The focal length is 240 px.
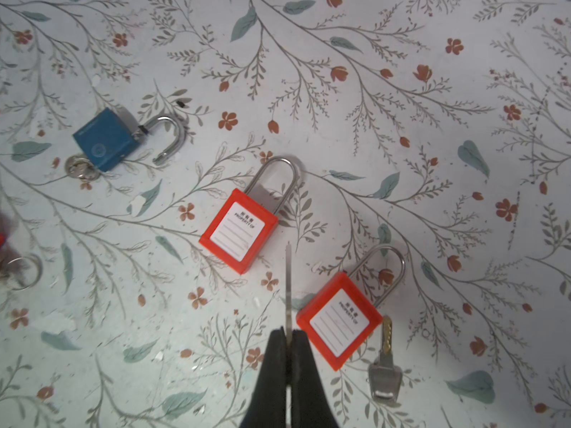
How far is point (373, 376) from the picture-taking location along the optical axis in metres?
0.171

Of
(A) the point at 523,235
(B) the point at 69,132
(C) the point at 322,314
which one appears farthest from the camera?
(B) the point at 69,132

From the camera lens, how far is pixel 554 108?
0.654 ft

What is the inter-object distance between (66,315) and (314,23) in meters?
0.304

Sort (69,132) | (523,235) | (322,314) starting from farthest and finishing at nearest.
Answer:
1. (69,132)
2. (523,235)
3. (322,314)

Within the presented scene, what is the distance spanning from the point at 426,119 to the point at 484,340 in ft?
0.543

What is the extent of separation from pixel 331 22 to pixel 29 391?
0.363m

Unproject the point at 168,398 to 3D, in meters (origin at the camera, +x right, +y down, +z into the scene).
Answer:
(-0.082, 0.121, 0.173)

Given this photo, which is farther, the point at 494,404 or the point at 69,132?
the point at 69,132

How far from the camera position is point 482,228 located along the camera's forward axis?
0.186 metres

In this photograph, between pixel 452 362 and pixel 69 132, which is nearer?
pixel 452 362

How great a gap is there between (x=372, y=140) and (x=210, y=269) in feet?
0.534

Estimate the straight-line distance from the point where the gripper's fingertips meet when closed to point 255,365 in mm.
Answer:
98

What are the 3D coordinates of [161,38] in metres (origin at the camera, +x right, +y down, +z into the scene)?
(-0.113, -0.151, 0.218)

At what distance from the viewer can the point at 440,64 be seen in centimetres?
20.8

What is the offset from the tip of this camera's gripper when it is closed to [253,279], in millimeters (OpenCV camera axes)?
(-24, -2, 89)

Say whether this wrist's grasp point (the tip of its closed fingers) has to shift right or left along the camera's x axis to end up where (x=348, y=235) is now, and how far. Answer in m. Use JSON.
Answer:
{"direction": "right", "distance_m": 0.049}

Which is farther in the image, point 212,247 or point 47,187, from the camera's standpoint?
point 47,187

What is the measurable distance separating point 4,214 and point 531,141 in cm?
43.5

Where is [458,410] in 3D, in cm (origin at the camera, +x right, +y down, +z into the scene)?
(12.0, 12.7, 16.7)

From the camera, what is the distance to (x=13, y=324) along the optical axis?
0.183 metres

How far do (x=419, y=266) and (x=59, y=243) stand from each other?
280mm

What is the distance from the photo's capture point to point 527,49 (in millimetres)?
208

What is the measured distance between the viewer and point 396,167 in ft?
0.638

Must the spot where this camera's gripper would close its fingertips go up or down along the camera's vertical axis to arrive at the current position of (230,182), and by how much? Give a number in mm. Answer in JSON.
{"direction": "up", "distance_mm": 73}

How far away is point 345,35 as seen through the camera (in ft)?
0.703

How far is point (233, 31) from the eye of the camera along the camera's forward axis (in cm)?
21.7
